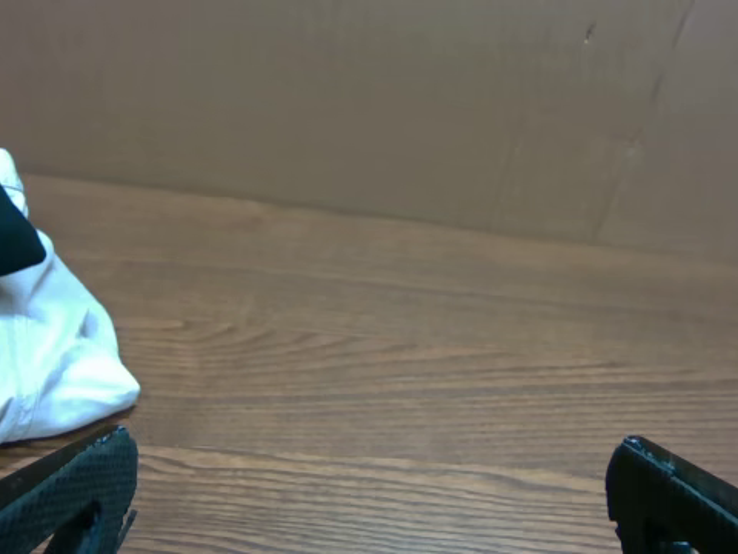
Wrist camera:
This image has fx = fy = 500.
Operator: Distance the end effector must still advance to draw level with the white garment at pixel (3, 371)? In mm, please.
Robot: 133mm from the fingertips.
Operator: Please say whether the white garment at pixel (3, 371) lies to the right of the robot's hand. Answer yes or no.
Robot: no
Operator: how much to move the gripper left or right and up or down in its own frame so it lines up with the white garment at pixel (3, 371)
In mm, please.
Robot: The gripper should go 189mm to the left and 81mm down.
